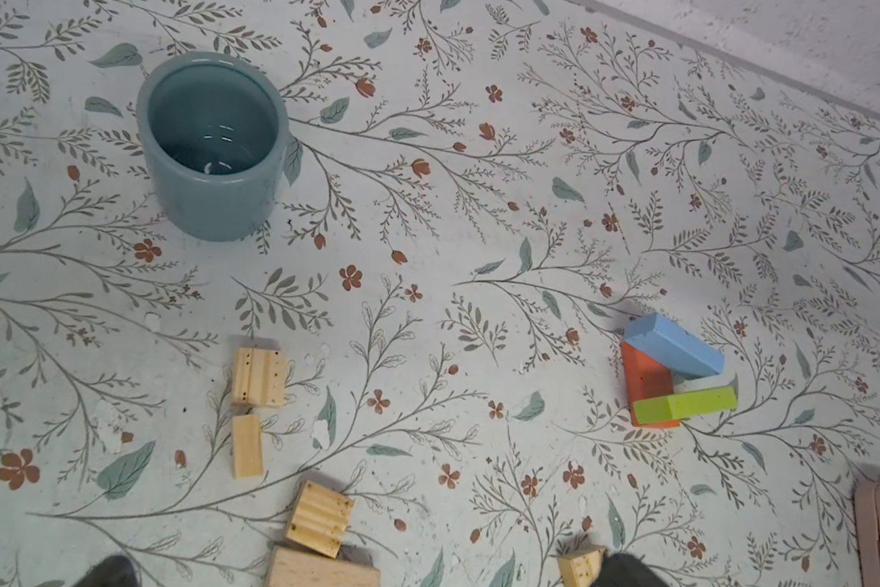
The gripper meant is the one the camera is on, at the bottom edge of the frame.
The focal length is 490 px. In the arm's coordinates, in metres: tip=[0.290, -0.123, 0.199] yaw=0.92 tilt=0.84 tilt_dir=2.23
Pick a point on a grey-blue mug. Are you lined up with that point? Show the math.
Grey-blue mug: pixel (213, 145)
Spot straight below the gripper: (271, 523)
Gap right in the picture ~ -0.052 m
Gap up in the picture ~ 0.212 m
Picture right, in the arm's axes = (cos(yaw), sin(yaw)) = (cos(0.92), sin(0.92)) = (0.606, 0.796)
Picture up, in the arm's axes = (-sin(yaw), cos(yaw)) = (-0.796, 0.606)
Move = gap right * picture right + gap up * picture up = -0.052 * (0.606, 0.796) + 0.212 * (-0.796, 0.606) = (-0.200, 0.087) m
New position = tip + move = (0.290, -0.123) + (-0.200, 0.087) = (0.090, -0.036) m
Distance to move = sqrt((-0.200)**2 + 0.087**2) = 0.218 m
Lined up (within 0.02 m)? 0.218 >= 0.02, so no
